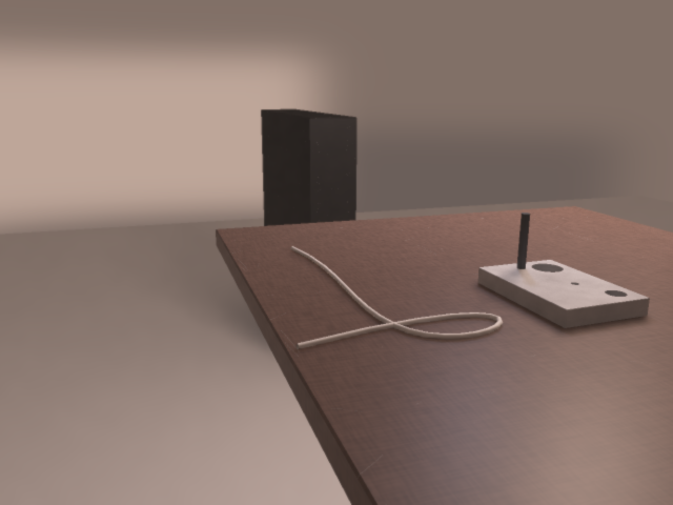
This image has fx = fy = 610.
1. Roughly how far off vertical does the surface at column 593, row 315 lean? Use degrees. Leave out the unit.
0
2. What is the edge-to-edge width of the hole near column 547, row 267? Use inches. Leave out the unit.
1.4
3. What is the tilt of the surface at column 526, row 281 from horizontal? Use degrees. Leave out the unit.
0
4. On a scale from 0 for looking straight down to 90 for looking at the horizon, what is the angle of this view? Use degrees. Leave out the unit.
75
